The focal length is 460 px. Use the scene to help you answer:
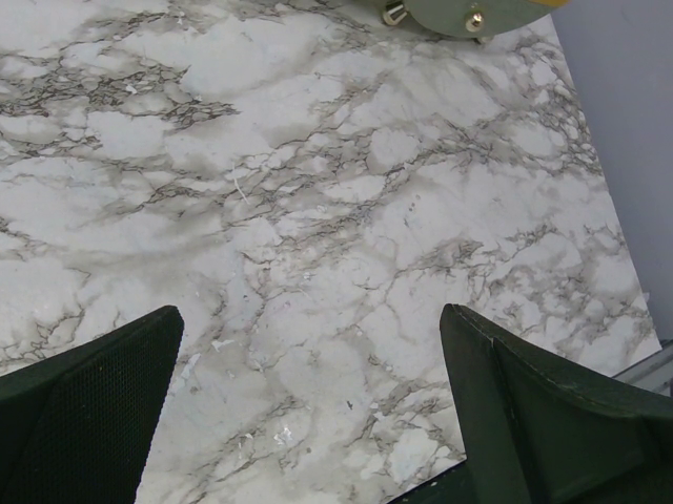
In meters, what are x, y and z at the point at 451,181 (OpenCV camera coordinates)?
(0.134, -0.082, 0.532)

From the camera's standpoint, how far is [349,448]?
39.8cm

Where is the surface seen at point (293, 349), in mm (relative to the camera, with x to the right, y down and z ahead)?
(-37, 84, 394)

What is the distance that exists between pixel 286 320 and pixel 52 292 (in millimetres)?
179

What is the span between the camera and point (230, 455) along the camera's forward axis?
350 millimetres

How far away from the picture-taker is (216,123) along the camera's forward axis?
1.335 feet

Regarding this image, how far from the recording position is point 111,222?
0.347 m

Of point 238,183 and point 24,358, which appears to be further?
point 238,183

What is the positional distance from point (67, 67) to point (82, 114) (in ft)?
0.133

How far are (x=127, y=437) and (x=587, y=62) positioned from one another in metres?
0.824

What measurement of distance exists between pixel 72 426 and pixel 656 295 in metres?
0.809

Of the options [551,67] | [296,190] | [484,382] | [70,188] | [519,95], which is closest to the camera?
[484,382]

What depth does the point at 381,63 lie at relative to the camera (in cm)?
52.0

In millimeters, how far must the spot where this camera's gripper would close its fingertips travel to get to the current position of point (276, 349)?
250

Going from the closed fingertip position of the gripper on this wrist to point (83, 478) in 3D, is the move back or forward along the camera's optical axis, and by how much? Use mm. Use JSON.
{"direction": "back", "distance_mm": 61}

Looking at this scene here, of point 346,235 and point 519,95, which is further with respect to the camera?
point 519,95

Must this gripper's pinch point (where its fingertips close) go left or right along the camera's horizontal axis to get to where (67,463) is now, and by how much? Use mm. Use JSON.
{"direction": "left", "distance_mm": 41}

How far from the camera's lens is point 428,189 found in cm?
51.2

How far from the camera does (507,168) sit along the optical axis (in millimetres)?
586

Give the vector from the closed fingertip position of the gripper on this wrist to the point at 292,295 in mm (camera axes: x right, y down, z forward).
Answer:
(-30, 18, 256)

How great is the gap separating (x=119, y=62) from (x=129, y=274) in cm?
18.0

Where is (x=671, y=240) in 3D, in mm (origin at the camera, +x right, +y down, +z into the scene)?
(493, -16, 668)

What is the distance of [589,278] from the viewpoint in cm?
61.7

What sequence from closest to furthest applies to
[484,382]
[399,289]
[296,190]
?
1. [484,382]
2. [296,190]
3. [399,289]

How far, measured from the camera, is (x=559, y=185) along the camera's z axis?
2.066 feet

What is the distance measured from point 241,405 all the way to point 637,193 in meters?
0.662

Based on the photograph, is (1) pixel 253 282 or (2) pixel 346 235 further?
(2) pixel 346 235
